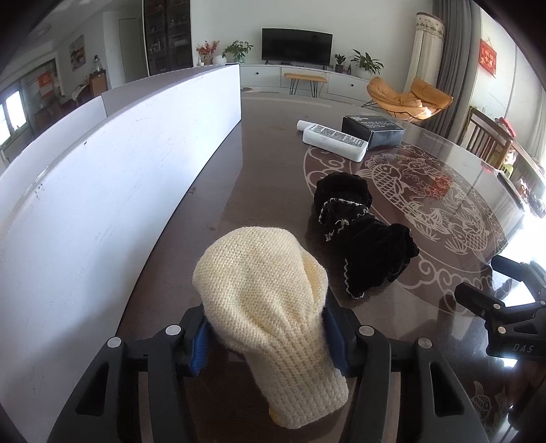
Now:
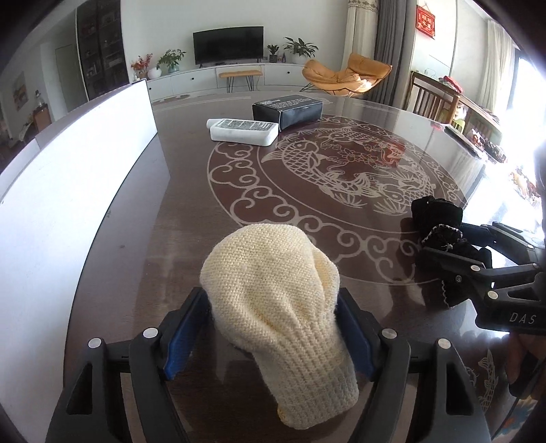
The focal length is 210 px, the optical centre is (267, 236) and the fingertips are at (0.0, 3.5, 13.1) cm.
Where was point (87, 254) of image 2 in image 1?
[163, 229]
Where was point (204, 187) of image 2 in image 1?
[301, 188]
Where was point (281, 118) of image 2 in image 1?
[371, 138]
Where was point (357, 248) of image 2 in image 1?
[432, 278]
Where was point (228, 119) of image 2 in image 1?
[319, 125]
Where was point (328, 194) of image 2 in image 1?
[412, 223]
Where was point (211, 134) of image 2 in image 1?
[304, 137]
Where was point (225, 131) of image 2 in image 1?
[319, 137]
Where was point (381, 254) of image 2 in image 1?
[447, 286]
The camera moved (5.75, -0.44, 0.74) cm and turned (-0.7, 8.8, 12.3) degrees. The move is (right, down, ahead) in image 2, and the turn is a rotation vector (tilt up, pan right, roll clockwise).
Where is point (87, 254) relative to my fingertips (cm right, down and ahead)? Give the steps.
Match in image 1: (163, 229)
Lens distortion: too large to triangulate
Estimated depth ≈ 14.7 cm
Right of the camera ≈ -17.3 cm
Down from the camera ≈ 1.7 cm
Offset = (right, down, depth) - fingertips = (-17.3, 1.7, 14.7) - (0.0, 3.5, 13.1) = (-17.3, -1.8, 1.6) cm
Between the fingers? no
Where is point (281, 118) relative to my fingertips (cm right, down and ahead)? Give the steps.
Match in image 1: (371, 138)
Lens distortion: too large to triangulate
Estimated depth ≈ 26.3 cm
Right of the camera ≈ 2.0 cm
Down from the camera ≈ -16.7 cm
Offset = (right, down, depth) - fingertips = (2.0, -16.7, 26.3) - (0.0, 3.5, 13.1) = (2.0, -20.2, 13.2) cm
Between the fingers? no
